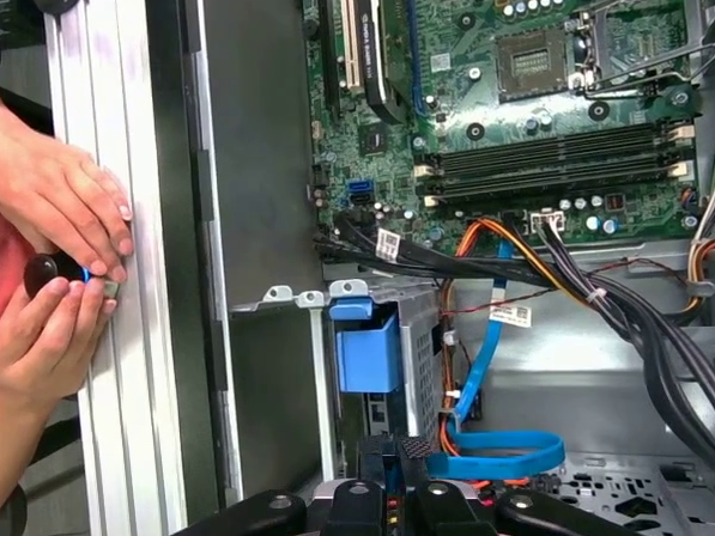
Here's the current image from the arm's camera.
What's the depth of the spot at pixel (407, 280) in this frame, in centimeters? Maybe 28.7 centimeters.
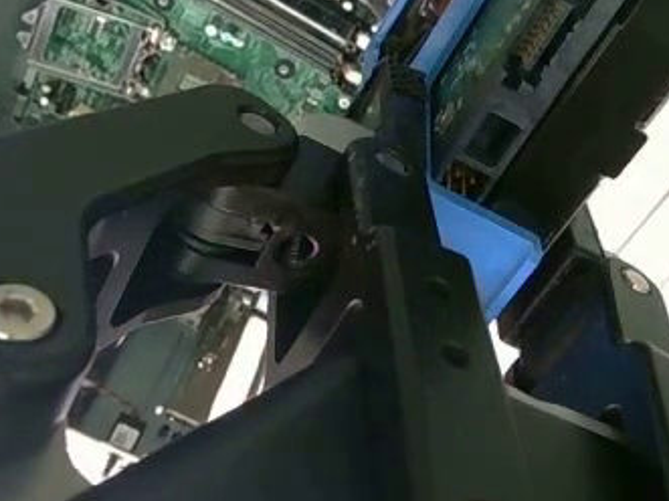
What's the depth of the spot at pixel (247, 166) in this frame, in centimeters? Maybe 11.0 centimeters.
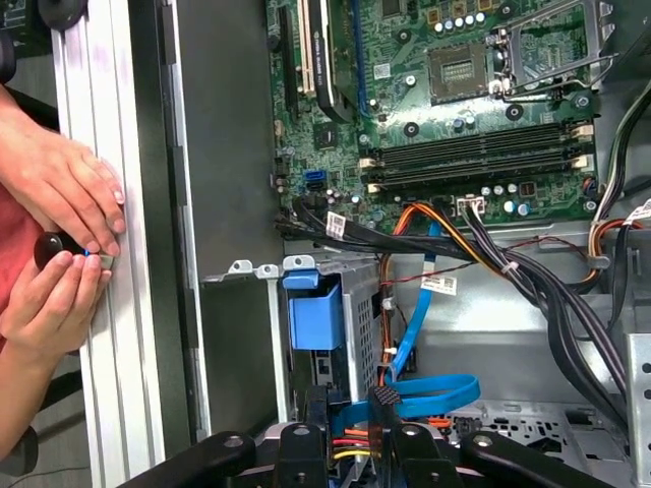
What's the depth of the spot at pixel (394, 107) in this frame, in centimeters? Maybe 32.6 centimeters.
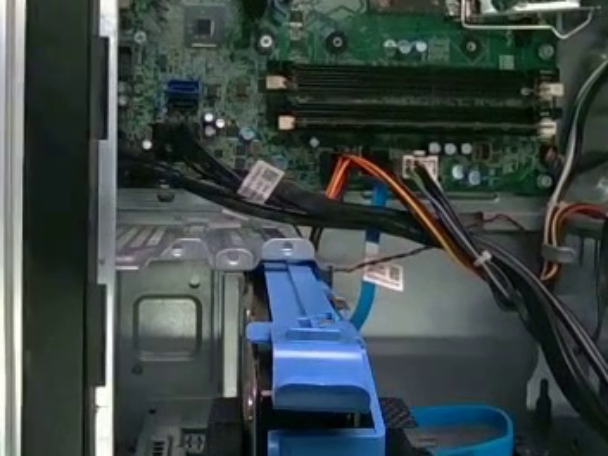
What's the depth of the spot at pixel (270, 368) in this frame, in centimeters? Maybe 13.8 centimeters.
